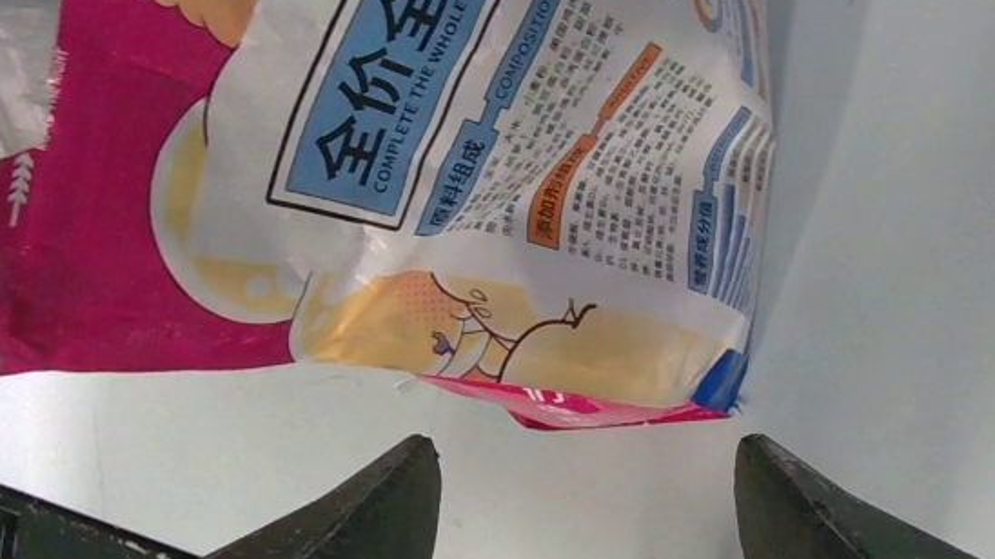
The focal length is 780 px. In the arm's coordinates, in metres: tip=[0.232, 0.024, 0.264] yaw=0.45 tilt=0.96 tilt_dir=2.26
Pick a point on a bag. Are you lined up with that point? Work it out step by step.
Bag: at (402, 158)
Spot straight below the gripper: (756, 406)
Gap right in the image ≈ -0.051 m
Gap up in the image ≈ 0.066 m
Image right, in the arm's axes = (cos(yaw), sin(yaw)) = (cos(0.45), sin(0.45)) = (0.900, 0.435)
Image up, in the arm's axes = (-sin(yaw), cos(yaw)) = (-0.435, 0.900)
Move = gap right · image right + gap up · image up = -0.051 · (0.900, 0.435) + 0.066 · (-0.435, 0.900) = (-0.075, 0.037) m
New position = tip + move = (0.232, 0.024) + (-0.075, 0.037) = (0.157, 0.061) m
Distance to move = √((-0.075)² + 0.037²) = 0.084 m
Lined up (within 0.02 m)? 0.084 ≥ 0.02, so no
